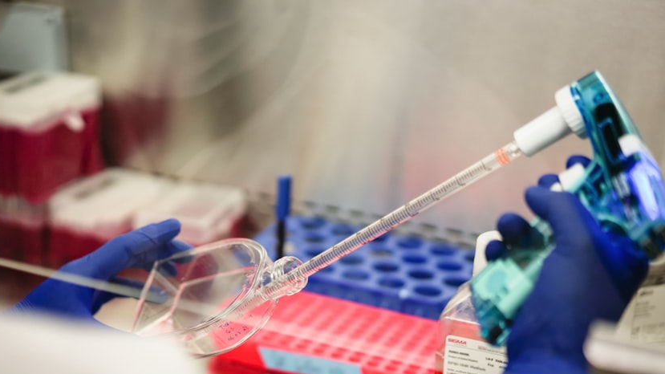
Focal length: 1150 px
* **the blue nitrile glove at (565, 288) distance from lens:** 79.7 centimetres.
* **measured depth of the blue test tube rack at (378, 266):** 114.3 centimetres.
